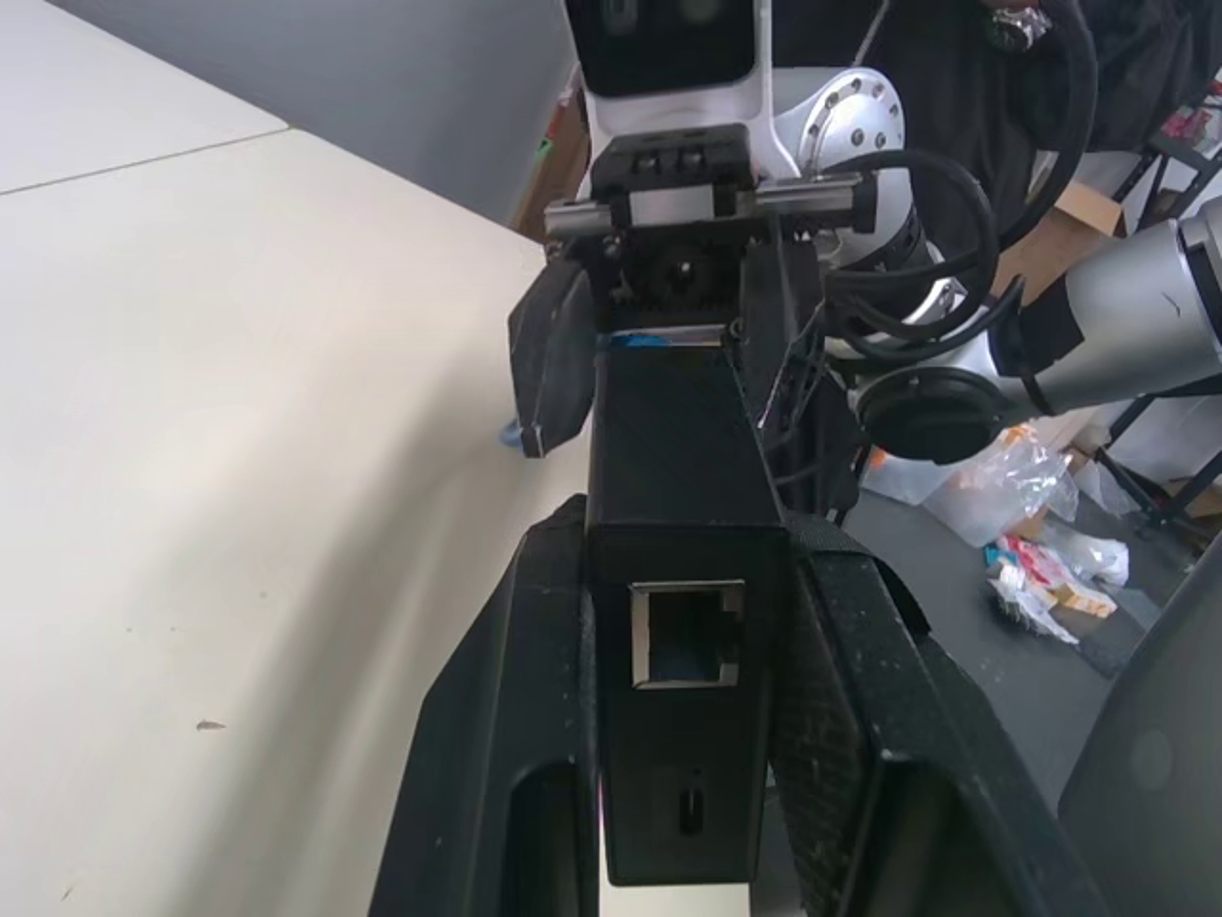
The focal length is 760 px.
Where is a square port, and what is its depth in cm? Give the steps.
Pixel: (684, 621)
Edge pixels: (633, 636), (742, 633)
Size in the image = sqrt((742 - 633)^2 + (636 - 633)^2) = 109 px
Physical size: about 1.1 cm
Depth = focal length * physical size / size in the image = 760 * 1.1 / 109 = 7.7 cm
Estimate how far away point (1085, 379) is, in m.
0.32
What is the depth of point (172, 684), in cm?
19.3
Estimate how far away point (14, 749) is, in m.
0.17
